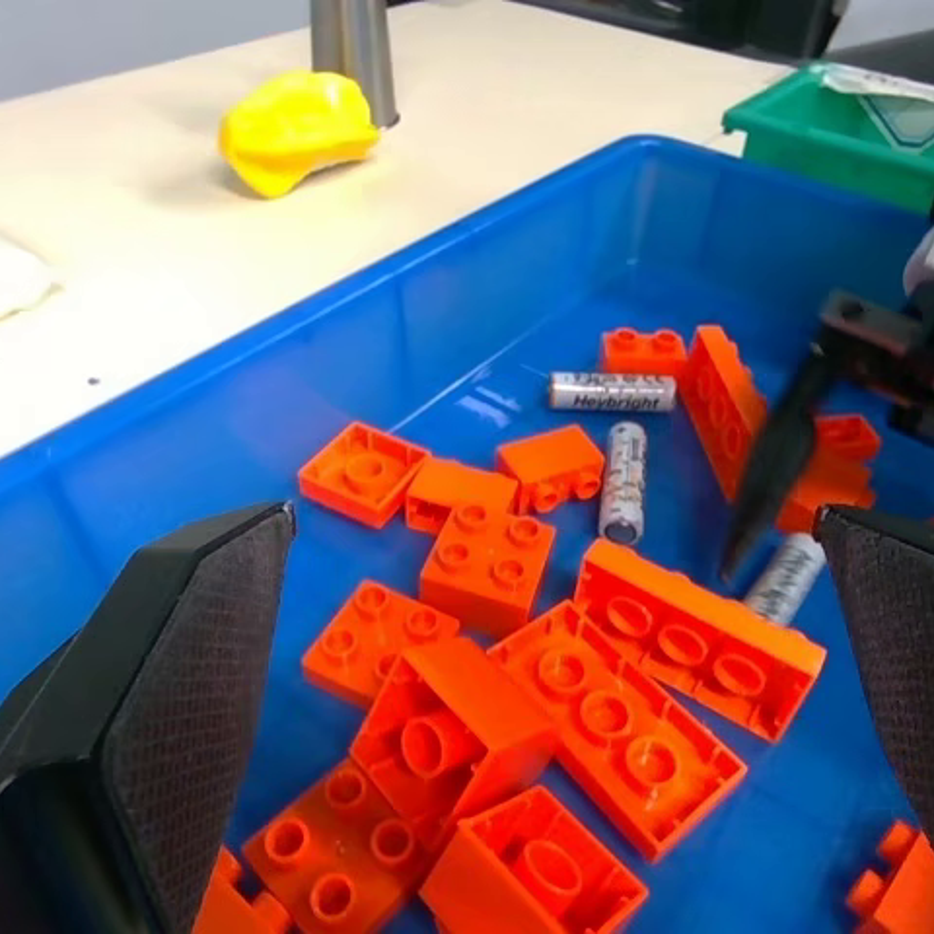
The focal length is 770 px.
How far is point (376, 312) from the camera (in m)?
0.24
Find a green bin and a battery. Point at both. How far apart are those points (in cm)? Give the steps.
Green bin: pixel (839, 156), depth ~ 31.6 cm
Battery: pixel (574, 390), depth ~ 27.3 cm
Gap across the image ~ 15.5 cm
Depth gap = 31.6 - 27.3 = 4.3 cm
Distance = sqrt(gap across the image**2 + depth gap**2) = sqrt(15.5**2 + 4.3**2) = 16.1 cm
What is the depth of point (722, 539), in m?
0.24
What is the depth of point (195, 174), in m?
0.44
